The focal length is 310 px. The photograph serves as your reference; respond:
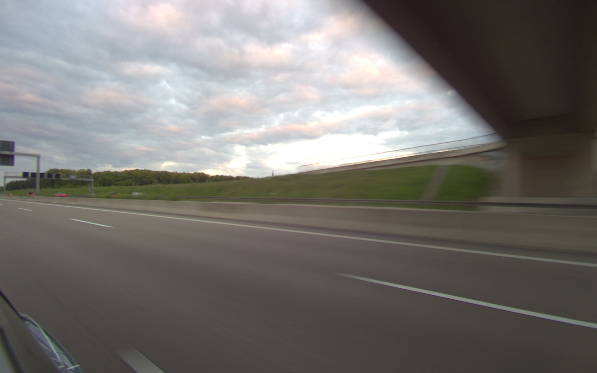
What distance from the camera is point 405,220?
9.66 metres

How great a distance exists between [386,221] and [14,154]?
63.8 m

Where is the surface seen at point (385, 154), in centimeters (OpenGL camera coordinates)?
(1187, 396, -4020)

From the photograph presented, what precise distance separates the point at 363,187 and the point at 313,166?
39.2 ft

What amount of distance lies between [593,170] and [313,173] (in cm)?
3112

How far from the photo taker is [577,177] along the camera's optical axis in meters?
23.6

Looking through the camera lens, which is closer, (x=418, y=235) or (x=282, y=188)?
(x=418, y=235)

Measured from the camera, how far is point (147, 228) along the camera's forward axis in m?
12.5

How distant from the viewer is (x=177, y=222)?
602 inches

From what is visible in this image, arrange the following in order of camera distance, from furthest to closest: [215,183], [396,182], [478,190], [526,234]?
[215,183] → [396,182] → [478,190] → [526,234]

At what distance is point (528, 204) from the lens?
71.9 ft

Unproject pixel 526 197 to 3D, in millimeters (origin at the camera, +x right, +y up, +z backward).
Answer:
(18819, -966, -25079)

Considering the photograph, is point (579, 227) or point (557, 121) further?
point (557, 121)

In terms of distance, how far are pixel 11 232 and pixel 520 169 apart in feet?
108

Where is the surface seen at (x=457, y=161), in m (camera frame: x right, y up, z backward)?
(18.38, 2.65, -34.89)

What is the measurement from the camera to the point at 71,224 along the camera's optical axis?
14767mm

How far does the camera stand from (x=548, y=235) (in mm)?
7389

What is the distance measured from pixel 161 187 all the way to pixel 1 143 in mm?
29925

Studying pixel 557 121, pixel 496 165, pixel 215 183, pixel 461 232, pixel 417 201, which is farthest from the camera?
pixel 215 183

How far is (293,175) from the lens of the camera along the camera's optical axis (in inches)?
1935

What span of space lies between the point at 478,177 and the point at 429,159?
6.87 m

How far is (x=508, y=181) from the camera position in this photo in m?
27.0

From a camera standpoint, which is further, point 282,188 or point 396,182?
point 282,188
